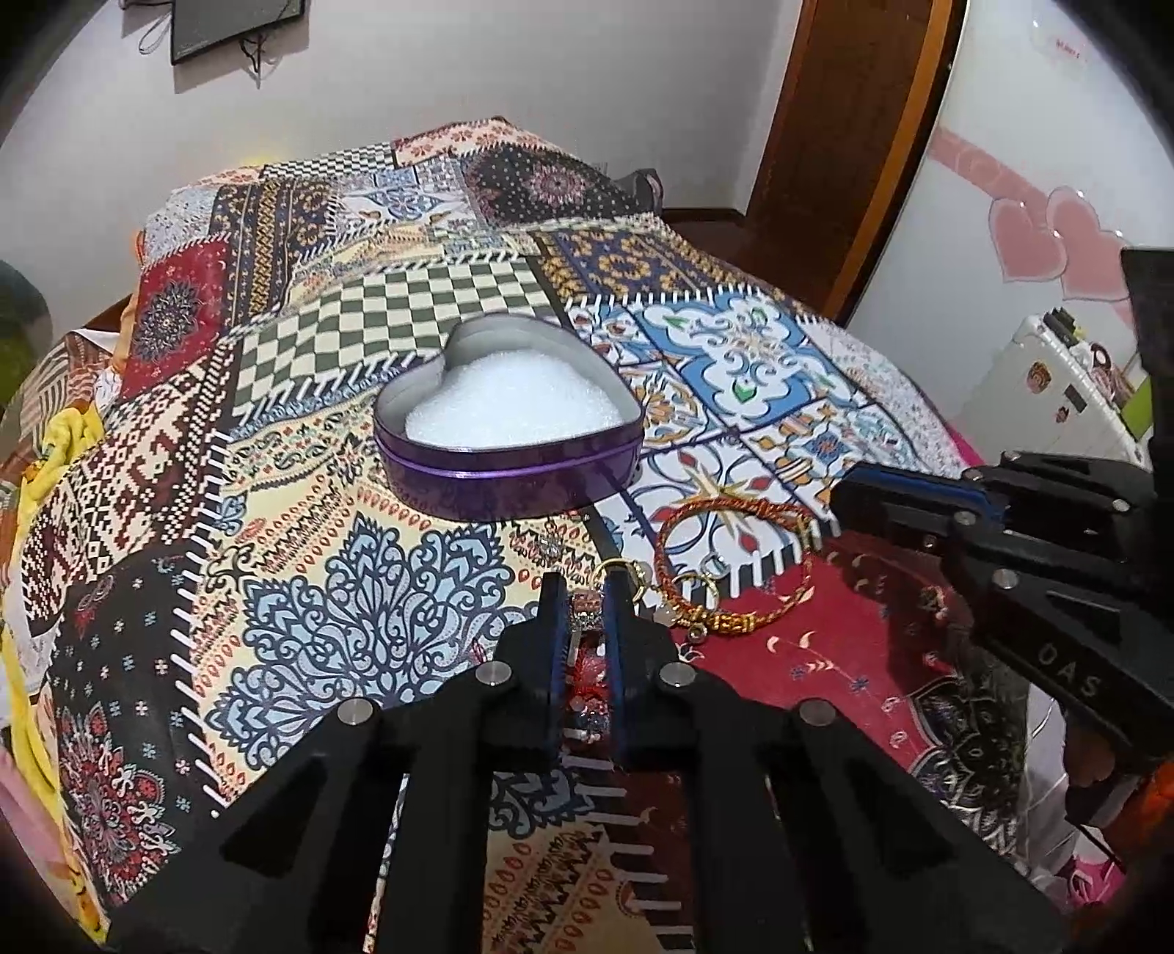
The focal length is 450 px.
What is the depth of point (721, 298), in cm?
30.4
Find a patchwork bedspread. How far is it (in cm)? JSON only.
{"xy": [226, 571], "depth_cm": 13.4}
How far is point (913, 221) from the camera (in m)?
0.780
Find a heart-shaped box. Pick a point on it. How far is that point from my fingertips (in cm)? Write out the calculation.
Where the fingertips would meet: pixel (588, 591), depth ≈ 13.1 cm
Heart-shaped box: pixel (491, 485), depth ≈ 14.9 cm
Ahead = object depth - fingertip depth = 14.9 - 13.1 = 1.8 cm
Right of the fingertips ≈ -3.3 cm
Down from the fingertips ≈ -3.1 cm
Total distance = √(ahead² + right² + down²) = √(1.8² + (-3.3)² + (-3.1)²) = 4.9 cm
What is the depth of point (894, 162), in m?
0.710
